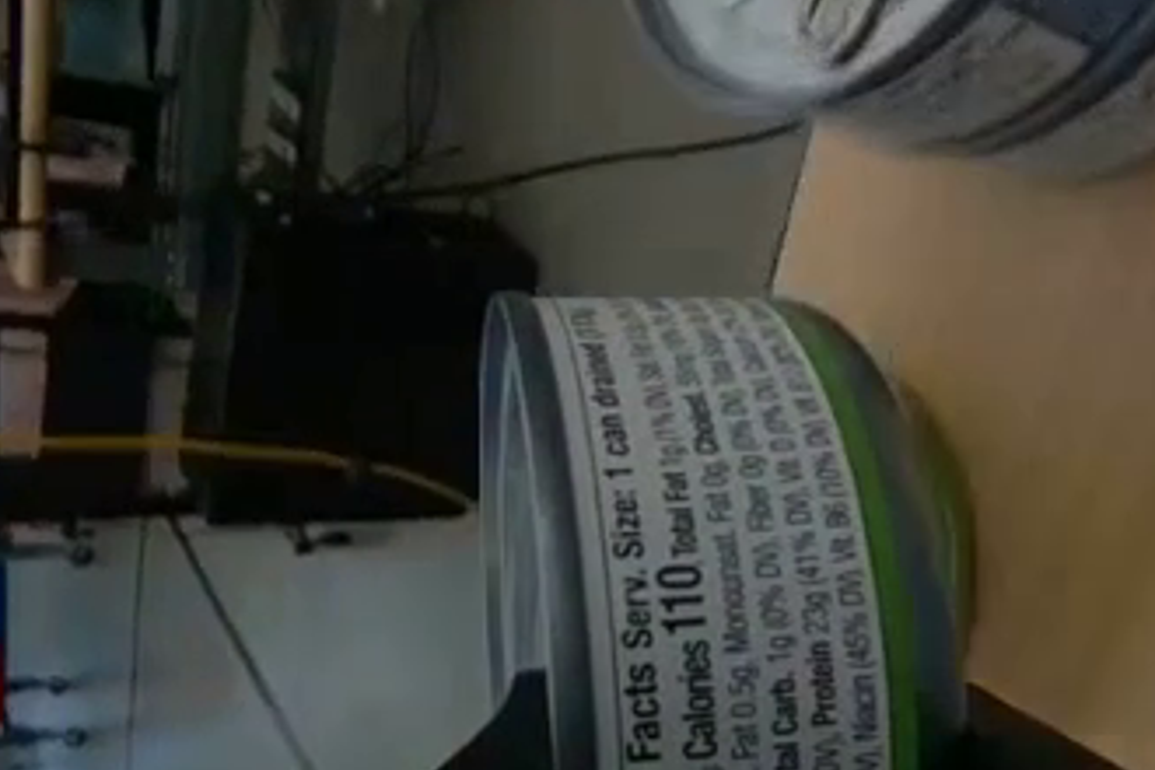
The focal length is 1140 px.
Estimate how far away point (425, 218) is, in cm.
211.2
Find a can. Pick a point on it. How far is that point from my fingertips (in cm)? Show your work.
Where the fingertips would meet: at (787, 733), depth ≈ 11.0 cm
Can: at (719, 512), depth ≈ 8.8 cm
Forward = object depth − fingertip depth = 8.8 − 11.0 = -2.2 cm
Right of the fingertips ≈ -0.7 cm
Down from the fingertips ≈ -2.1 cm
Distance = √(forward² + right² + down²) = √((-2.2)² + (-0.7)² + (-2.1)²) = 3.1 cm
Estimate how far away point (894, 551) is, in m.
0.09
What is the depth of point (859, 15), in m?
0.13
